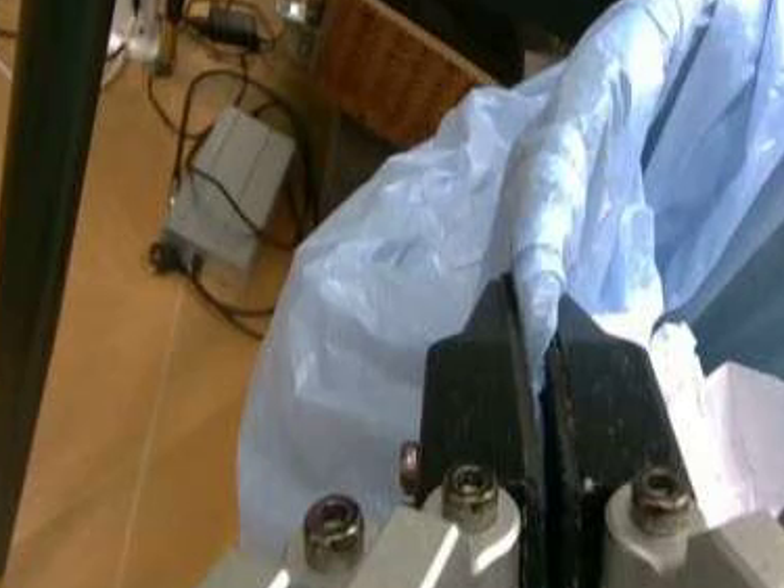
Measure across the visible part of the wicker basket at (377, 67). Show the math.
True size: about 17.1 cm
Edge pixels: (344, 109), (414, 23)
Size in the image = sqrt((414 - 344)^2 + (109 - 23)^2) = 111 px
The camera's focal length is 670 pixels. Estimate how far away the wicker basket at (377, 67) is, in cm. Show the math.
Distance = focal length * true size / size in the image = 670 * 17.1 / 111 = 103.2 cm
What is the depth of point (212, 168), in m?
1.095
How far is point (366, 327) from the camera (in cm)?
16.1
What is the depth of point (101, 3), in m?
0.379
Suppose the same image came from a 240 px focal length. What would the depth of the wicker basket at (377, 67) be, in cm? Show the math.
Distance = focal length * true size / size in the image = 240 * 17.1 / 111 = 37.0 cm
